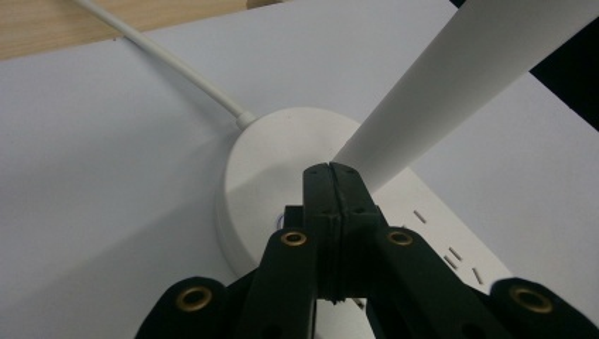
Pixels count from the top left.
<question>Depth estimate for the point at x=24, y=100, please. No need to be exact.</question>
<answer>141 mm.</answer>
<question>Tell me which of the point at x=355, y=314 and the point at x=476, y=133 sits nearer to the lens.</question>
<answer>The point at x=355, y=314.</answer>
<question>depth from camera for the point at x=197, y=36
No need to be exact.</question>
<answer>201 mm.</answer>
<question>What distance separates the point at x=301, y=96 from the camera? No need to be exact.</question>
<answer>208 mm.</answer>
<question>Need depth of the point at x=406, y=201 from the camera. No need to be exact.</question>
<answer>153 mm.</answer>
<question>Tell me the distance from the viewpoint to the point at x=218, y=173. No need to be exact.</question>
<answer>158 mm.</answer>
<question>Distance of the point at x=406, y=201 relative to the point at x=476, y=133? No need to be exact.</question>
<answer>156 mm.</answer>
